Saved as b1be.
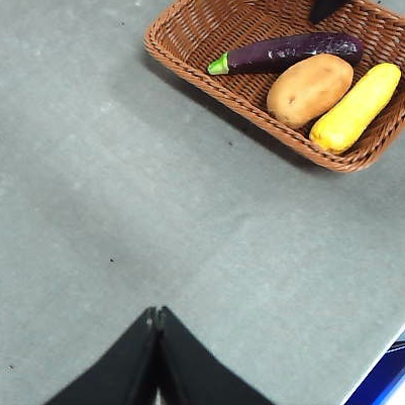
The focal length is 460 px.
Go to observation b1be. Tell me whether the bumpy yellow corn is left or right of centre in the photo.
Right
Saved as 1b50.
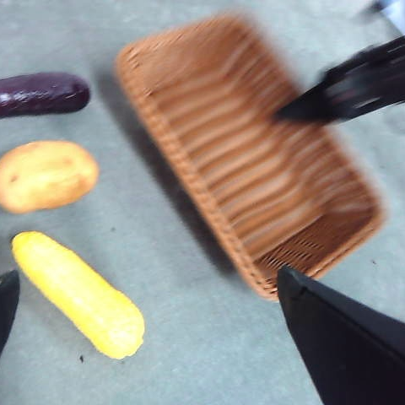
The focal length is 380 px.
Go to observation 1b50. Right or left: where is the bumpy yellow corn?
Left
